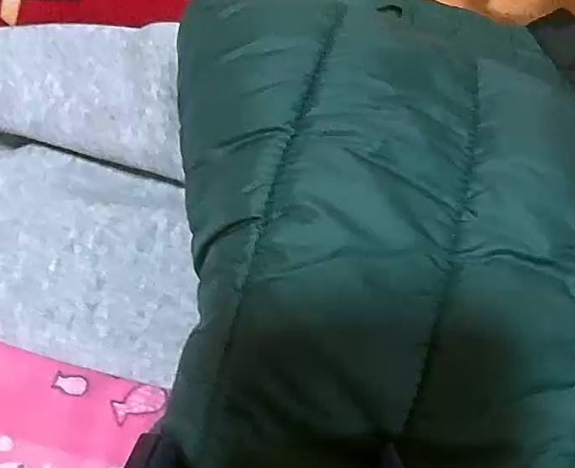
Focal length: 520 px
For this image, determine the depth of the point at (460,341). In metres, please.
Maybe 0.114 metres.

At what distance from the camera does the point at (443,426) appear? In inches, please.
That's 4.3 inches.

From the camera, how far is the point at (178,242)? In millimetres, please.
The depth is 206 millimetres.

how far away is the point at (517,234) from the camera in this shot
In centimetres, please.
That's 12.4 centimetres.

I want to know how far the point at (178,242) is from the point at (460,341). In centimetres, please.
About 12.6 centimetres apart.

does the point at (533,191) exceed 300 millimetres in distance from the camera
No

